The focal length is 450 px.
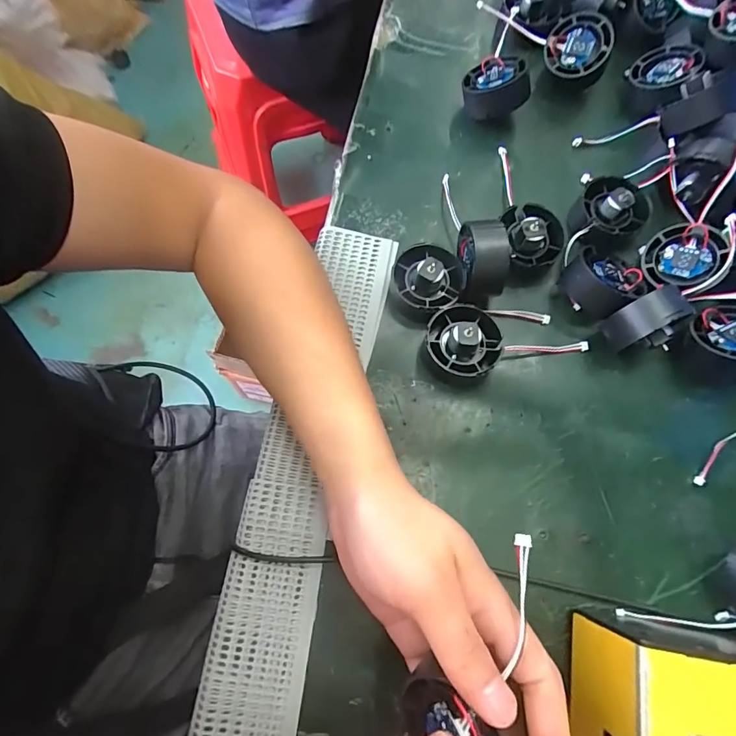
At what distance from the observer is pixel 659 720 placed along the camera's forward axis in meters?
0.194

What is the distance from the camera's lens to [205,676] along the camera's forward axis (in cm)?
26.5

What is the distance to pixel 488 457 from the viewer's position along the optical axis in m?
0.301

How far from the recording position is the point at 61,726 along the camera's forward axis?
1.185 ft

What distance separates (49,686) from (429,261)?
17.60 inches

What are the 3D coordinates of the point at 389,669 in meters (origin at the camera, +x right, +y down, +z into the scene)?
(0.013, 0.180, 0.267)

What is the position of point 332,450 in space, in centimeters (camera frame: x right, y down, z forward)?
(-1.9, 4.3, 23.4)

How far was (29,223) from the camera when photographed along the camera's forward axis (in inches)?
8.40

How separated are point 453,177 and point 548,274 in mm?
112

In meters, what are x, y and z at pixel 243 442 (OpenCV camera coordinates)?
(-0.132, 0.079, 0.472)

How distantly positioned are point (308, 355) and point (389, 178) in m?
0.206

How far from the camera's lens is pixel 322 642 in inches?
10.59

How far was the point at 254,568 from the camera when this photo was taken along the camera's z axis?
0.918ft

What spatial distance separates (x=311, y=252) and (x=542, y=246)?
0.574ft

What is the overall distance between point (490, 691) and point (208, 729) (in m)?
0.179

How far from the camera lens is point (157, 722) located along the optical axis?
15.36 inches

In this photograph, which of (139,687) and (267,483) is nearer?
(267,483)

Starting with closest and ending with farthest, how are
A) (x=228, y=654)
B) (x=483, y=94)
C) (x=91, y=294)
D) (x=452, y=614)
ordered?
1. (x=452, y=614)
2. (x=228, y=654)
3. (x=483, y=94)
4. (x=91, y=294)

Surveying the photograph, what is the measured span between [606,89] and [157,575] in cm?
60.5

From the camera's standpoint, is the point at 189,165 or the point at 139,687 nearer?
the point at 189,165

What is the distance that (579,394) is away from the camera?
1.058ft

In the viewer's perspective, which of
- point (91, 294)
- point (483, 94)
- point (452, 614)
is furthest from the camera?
point (91, 294)

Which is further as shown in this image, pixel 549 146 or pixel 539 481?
pixel 549 146
